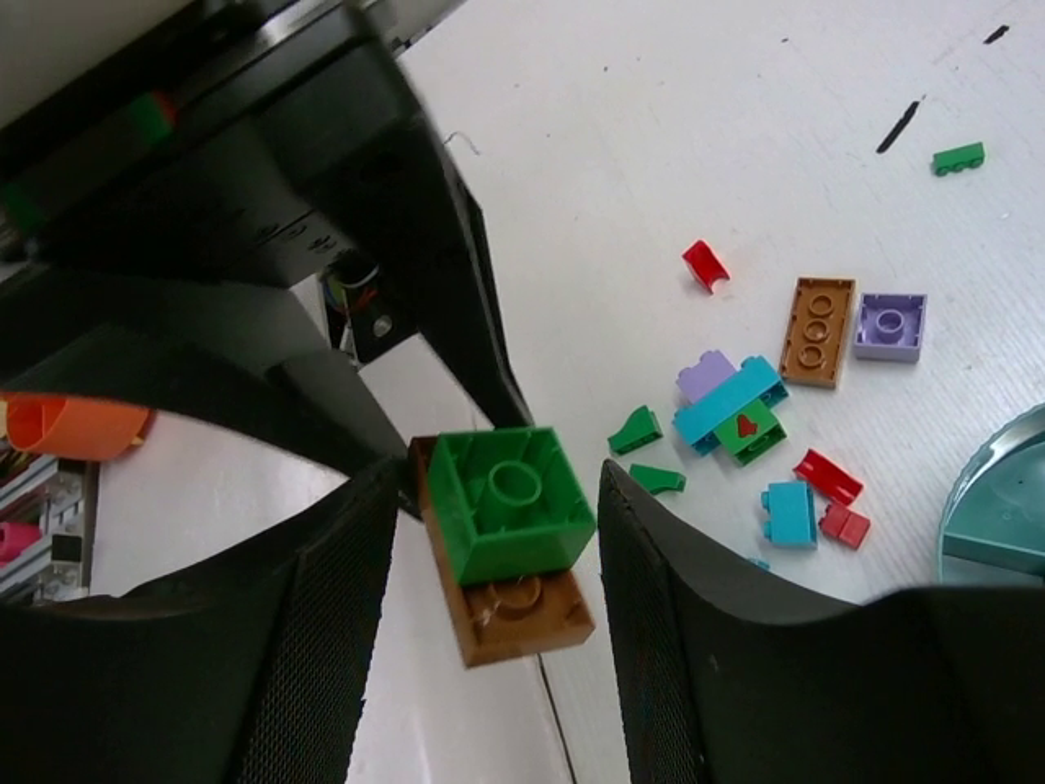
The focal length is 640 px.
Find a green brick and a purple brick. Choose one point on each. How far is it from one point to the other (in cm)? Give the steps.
Green brick: pixel (513, 513), depth ≈ 15.1 cm
Purple brick: pixel (890, 325), depth ≈ 35.6 cm
Difference across the image ≈ 21.9 cm
Depth difference = 35.6 - 15.1 = 20.5 cm
Total distance = √(difference across the image² + depth difference²) = √(21.9² + 20.5²) = 30.0 cm
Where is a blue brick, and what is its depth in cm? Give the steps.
Position in the image: (789, 498)
Edge pixels: (785, 482), (791, 545)
Apparent span = √((791 - 785)² + (545 - 482)²) = 63 px
Actual span ≈ 3.3 cm
Depth = focal length × actual span / apparent span = 640 × 3.3 / 63 = 33.5 cm
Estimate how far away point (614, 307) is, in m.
0.457
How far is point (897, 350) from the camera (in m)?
0.341
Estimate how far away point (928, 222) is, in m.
0.370
